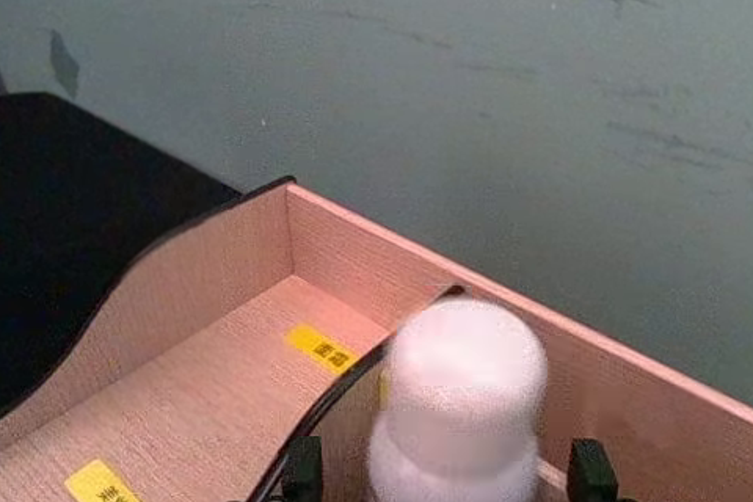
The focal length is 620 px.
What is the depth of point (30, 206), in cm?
52.7
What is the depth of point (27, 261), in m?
0.46
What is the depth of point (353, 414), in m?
0.22
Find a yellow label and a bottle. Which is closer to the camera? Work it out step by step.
Yellow label: pixel (96, 487), depth ≈ 22.5 cm
Bottle: pixel (451, 463), depth ≈ 13.8 cm
Depths: 13.8 < 22.5
Answer: bottle
